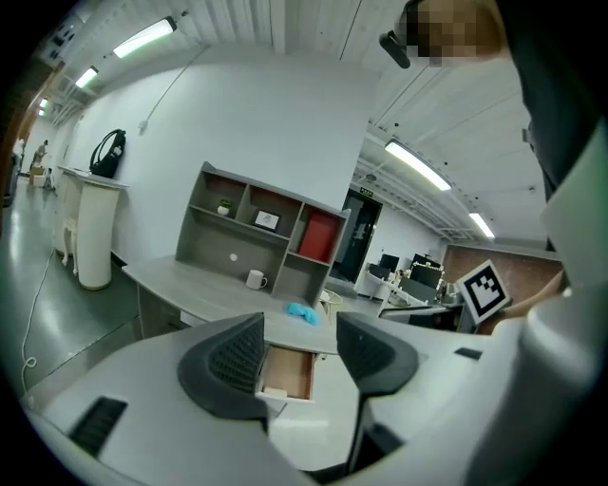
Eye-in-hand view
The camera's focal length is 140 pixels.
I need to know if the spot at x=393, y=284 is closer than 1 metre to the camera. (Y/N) N
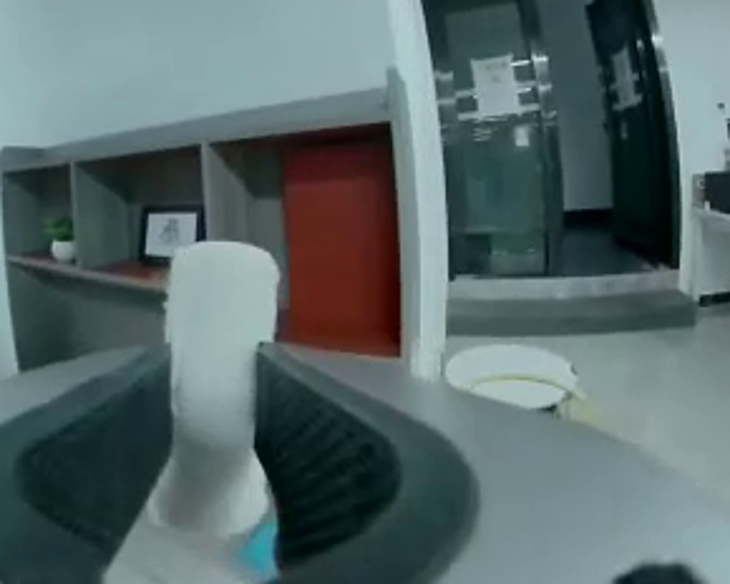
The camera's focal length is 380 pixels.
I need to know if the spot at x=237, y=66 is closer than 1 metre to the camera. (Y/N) Y
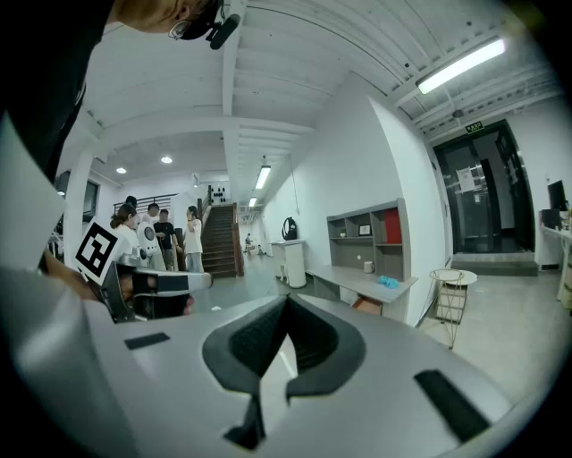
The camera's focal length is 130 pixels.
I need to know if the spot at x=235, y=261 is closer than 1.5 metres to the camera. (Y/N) N
